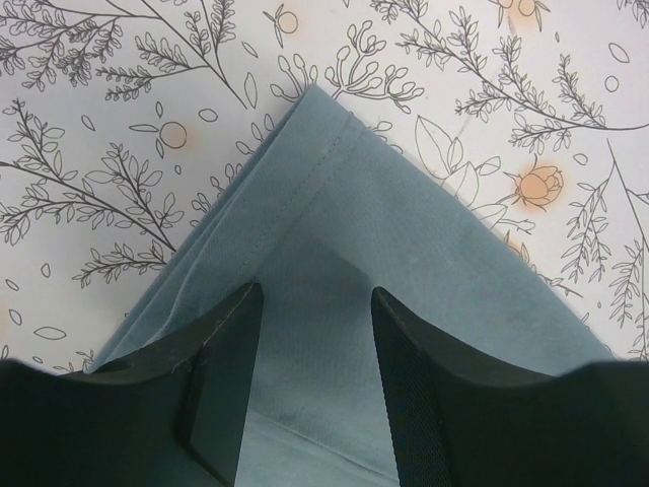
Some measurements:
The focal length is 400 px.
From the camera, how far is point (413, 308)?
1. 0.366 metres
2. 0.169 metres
2
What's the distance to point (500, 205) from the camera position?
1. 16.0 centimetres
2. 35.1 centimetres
1
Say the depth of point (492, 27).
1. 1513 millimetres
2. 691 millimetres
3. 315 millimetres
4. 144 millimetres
4
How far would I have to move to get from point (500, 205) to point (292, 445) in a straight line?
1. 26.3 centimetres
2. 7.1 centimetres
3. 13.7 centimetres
3
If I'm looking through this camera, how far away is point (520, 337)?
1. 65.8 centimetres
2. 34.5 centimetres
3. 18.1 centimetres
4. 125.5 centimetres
3
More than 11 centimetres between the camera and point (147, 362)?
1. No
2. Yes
1
